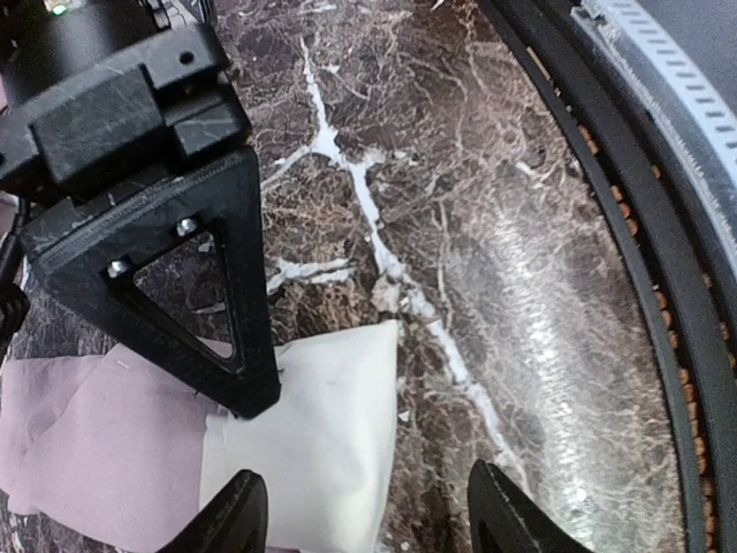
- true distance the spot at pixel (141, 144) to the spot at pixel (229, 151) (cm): 3
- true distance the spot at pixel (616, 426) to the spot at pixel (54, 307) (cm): 28
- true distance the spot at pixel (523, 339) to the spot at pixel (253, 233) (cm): 10
